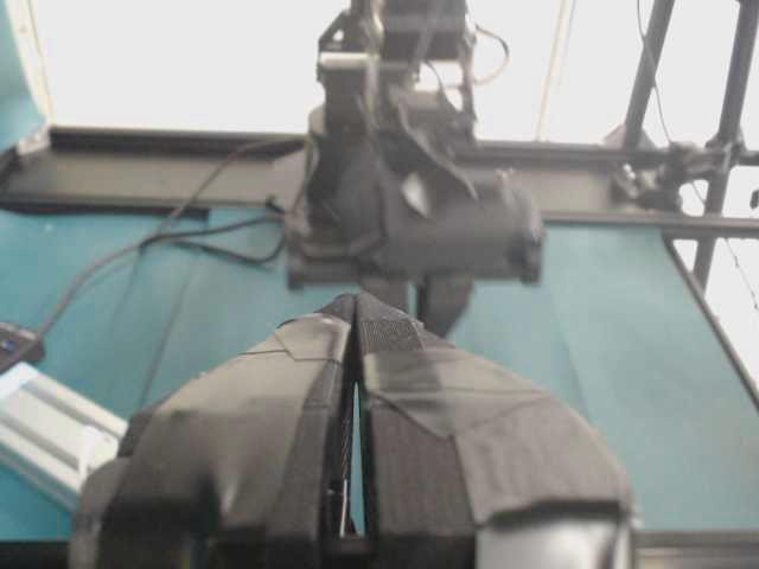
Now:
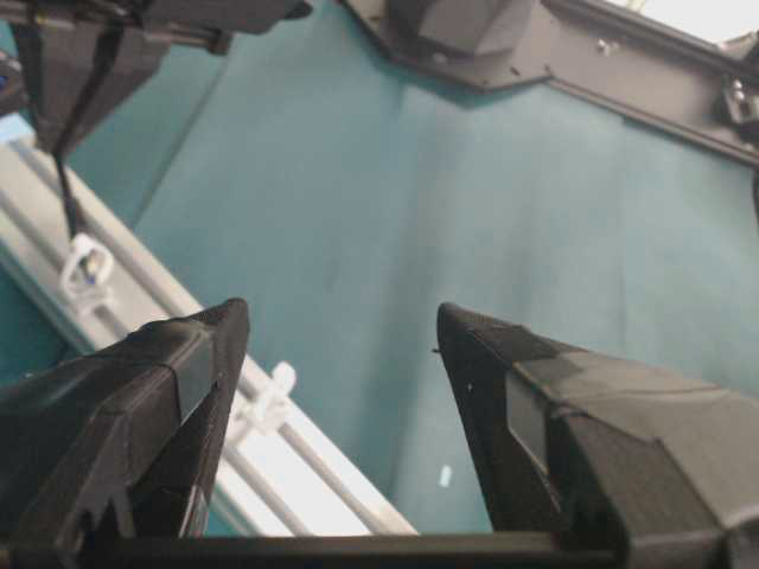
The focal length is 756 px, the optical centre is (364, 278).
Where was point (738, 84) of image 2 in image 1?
[627, 167]
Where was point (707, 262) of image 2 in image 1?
[639, 310]
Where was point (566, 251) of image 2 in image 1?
[510, 337]
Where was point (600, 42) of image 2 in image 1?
[498, 171]
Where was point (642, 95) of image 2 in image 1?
[545, 200]
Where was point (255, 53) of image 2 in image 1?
[210, 264]
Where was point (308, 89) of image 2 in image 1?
[260, 277]
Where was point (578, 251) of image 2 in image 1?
[521, 334]
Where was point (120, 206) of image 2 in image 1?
[123, 409]
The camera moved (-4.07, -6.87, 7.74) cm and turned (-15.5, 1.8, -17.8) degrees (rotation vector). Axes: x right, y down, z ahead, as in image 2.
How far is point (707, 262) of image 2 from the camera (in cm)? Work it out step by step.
In image 1: (639, 310)
Lens distortion: small
With the camera's turn undone = (639, 310) rotated by (15.5, -1.8, 17.8) degrees = (624, 187)
Parallax in x = 624 − 707 = -83 px
Pixels from centre = 624 − 364 = 260 px
Depth = (focal length × move right − pixels from centre × move ahead) ÷ parallax = (756 × (-4.07) − 260 × 7.74) ÷ (-83) = (-3076.92 − 2012.4) ÷ (-83) = -5089.32 ÷ (-83) = 61.3 cm
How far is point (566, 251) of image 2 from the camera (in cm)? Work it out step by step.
In image 1: (510, 337)
Lens distortion: small
With the camera's turn undone = (510, 337) rotated by (15.5, -1.8, 17.8) degrees = (493, 173)
Parallax in y = 173 − 251 = -78 px
Pixels from centre = 173 − 278 = -105 px
Depth = (focal length × move down − pixels from centre × move ahead) ÷ parallax = (756 × (-6.87) − (-105) × 7.74) ÷ (-78) = (-5193.72 − (-812.7)) ÷ (-78) = -4381.02 ÷ (-78) = 56.2 cm
